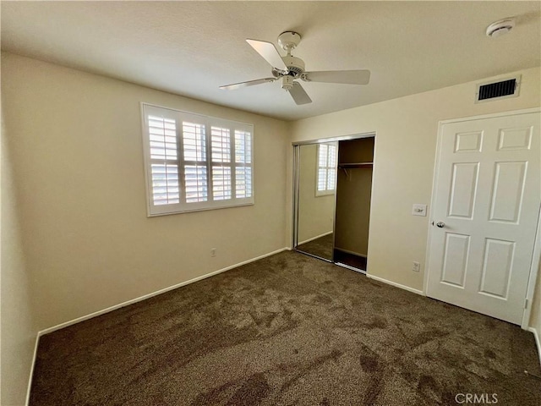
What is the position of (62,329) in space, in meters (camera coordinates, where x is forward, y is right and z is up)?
(2.12, -2.04, -1.24)

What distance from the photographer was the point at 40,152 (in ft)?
6.35

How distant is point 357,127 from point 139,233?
326 cm

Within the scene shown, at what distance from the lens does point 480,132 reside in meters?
2.27

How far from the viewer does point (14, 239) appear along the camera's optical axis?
164 centimetres

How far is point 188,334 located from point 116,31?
2.53 m

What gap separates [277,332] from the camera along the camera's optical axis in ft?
6.86

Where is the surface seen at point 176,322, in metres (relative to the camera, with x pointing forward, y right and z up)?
(2.24, -0.97, -1.24)

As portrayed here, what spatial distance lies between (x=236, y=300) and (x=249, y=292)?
9.4 inches

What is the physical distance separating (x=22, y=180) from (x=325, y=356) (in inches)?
118

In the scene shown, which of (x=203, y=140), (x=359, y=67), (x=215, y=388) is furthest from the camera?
(x=203, y=140)

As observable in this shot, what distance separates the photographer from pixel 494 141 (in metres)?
2.21

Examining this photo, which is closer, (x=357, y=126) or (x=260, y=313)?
(x=260, y=313)

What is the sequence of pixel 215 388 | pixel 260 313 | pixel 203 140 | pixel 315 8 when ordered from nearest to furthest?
pixel 315 8 < pixel 215 388 < pixel 260 313 < pixel 203 140

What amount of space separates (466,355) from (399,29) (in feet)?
8.51

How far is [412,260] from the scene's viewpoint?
112 inches

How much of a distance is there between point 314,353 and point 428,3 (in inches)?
101

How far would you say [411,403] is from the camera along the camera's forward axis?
143 centimetres

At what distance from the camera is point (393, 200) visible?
2.95m

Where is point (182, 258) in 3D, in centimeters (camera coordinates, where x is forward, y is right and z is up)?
(295, -121, -76)

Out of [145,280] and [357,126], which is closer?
[145,280]

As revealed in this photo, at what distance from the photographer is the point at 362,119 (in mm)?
3145
